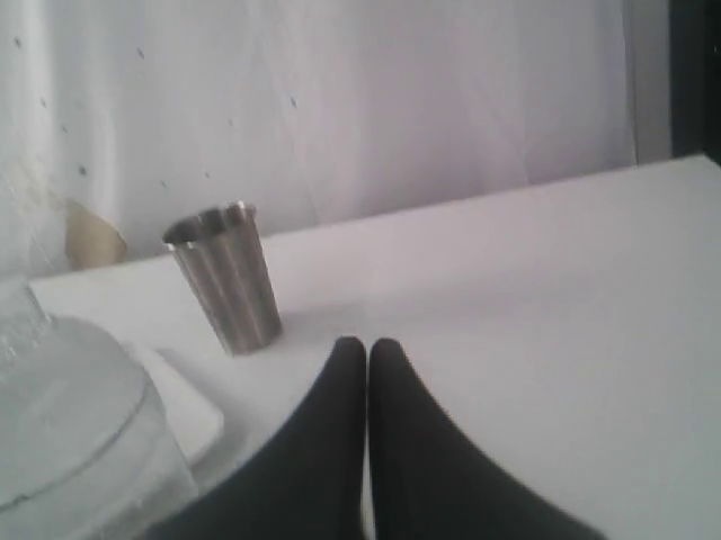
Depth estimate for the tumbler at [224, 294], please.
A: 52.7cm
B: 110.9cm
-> A
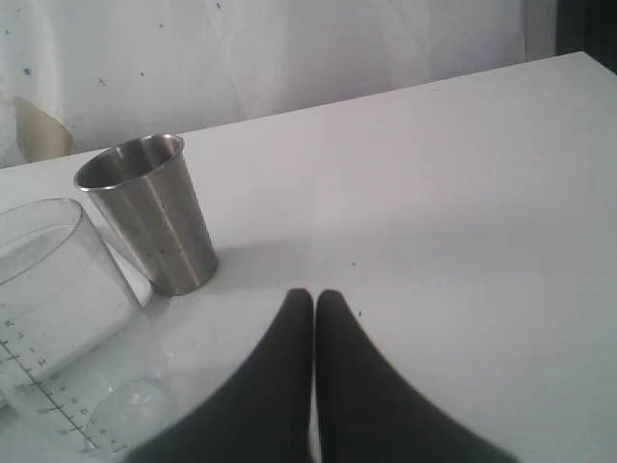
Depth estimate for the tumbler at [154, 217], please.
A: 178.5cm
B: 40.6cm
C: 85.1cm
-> B
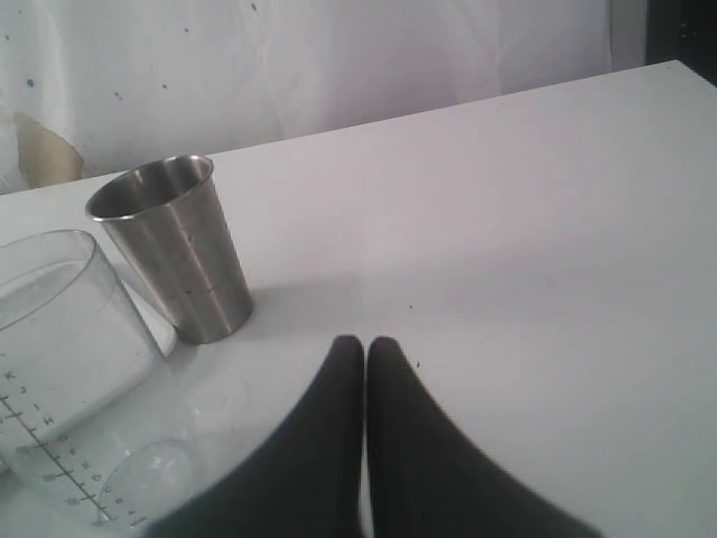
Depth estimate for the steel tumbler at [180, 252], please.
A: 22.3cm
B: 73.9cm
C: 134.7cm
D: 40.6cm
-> D
